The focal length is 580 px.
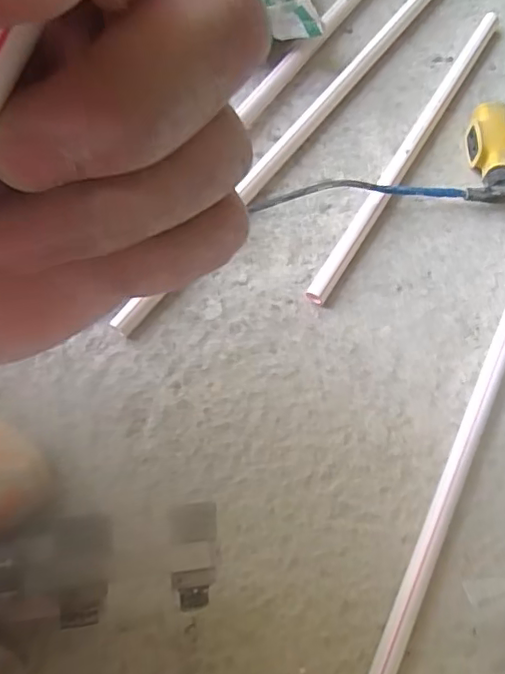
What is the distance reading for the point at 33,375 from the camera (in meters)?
0.58

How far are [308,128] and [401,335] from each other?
265 mm

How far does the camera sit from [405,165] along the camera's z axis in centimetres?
61.9

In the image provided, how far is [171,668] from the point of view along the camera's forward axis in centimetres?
47.5

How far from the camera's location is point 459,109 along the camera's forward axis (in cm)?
65.7

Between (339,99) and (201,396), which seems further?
(339,99)

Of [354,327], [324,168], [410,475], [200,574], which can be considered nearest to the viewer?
[200,574]

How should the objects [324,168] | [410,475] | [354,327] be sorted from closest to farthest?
[410,475] → [354,327] → [324,168]

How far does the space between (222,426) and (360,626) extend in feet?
0.68

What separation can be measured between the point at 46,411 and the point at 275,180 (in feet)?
1.06

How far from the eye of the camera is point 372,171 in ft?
2.07

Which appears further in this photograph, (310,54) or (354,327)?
(310,54)

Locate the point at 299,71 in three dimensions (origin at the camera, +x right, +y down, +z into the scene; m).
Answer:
(0.058, -0.311, 0.672)

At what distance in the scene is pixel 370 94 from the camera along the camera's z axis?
0.67m

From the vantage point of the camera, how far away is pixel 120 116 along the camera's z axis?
4.13 inches

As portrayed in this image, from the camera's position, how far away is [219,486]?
0.53 metres

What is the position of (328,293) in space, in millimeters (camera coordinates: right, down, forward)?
(79, -44, 578)

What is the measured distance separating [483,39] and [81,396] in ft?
2.03

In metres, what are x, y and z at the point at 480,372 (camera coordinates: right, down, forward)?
(0.225, 0.035, 0.541)

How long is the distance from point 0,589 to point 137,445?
15.5 cm

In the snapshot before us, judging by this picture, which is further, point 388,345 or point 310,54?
point 310,54

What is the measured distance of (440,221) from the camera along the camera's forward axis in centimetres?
60.7

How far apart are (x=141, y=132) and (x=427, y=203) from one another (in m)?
0.56
